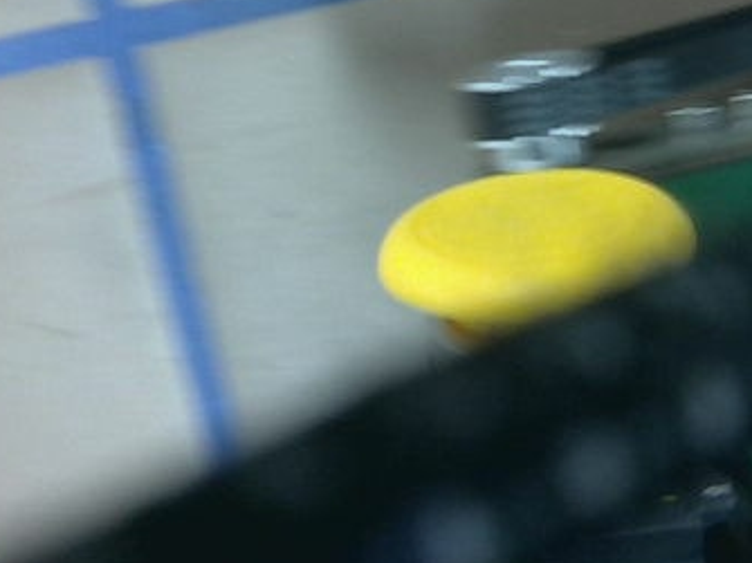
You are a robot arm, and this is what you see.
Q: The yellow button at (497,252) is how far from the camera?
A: Around 16.0 cm.
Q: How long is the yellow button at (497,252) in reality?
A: Around 4.7 cm.
